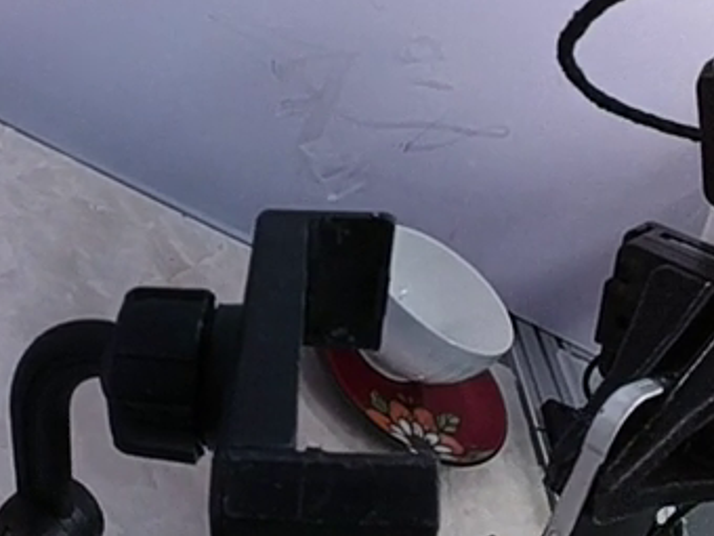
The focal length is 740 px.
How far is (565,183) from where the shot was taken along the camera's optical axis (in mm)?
613

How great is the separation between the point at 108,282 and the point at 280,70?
22.1 cm

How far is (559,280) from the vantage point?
2.192 ft

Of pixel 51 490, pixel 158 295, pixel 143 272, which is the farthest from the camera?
pixel 143 272

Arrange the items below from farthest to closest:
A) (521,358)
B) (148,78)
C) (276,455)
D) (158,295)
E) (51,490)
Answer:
(521,358) > (148,78) > (51,490) > (158,295) > (276,455)

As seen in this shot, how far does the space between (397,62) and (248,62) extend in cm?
11.3

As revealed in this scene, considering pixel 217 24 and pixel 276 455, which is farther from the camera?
pixel 217 24

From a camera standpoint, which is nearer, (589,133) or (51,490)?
(51,490)

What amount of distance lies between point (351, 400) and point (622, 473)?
0.274 m

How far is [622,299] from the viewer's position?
246 millimetres

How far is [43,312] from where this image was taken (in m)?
0.369

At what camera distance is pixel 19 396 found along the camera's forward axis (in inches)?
4.80

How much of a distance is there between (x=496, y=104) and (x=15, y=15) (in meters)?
0.382

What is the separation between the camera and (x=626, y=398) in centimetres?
18.3

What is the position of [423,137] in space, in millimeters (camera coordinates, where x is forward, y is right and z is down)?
(583, 53, -103)

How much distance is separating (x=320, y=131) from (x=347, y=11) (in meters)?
0.099

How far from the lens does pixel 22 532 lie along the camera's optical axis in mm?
131

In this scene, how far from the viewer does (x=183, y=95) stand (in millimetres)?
549

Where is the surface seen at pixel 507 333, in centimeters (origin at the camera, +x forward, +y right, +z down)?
(48.7, 10.0, 4.4)

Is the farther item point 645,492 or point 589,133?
point 589,133

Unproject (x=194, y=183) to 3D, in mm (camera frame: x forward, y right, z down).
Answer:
(590, -132, -68)

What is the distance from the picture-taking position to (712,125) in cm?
18.7

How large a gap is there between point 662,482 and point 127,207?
0.387 metres
